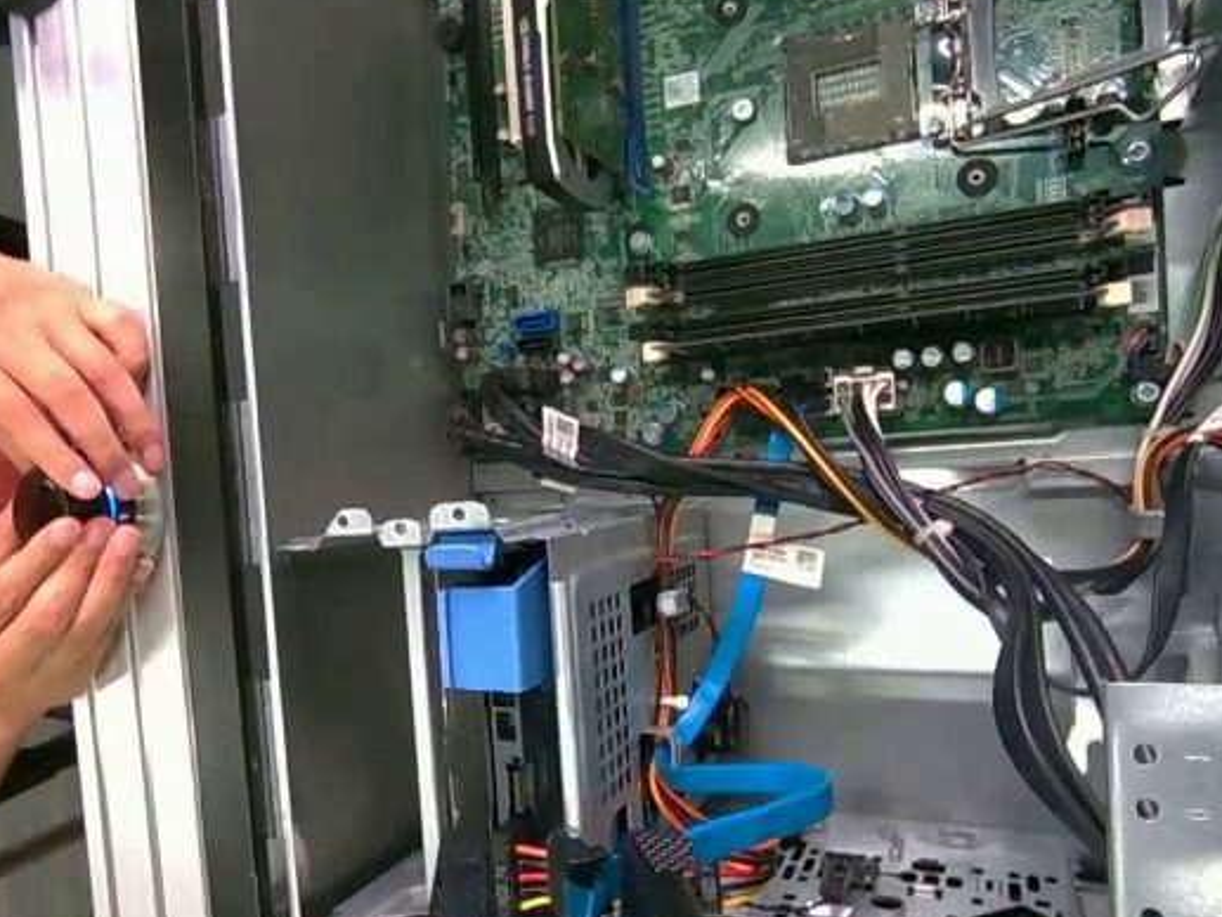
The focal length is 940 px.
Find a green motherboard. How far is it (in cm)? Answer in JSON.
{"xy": [726, 166], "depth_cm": 33.8}
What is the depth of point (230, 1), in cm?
25.2
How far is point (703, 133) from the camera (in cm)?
34.2
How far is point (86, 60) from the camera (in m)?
0.515
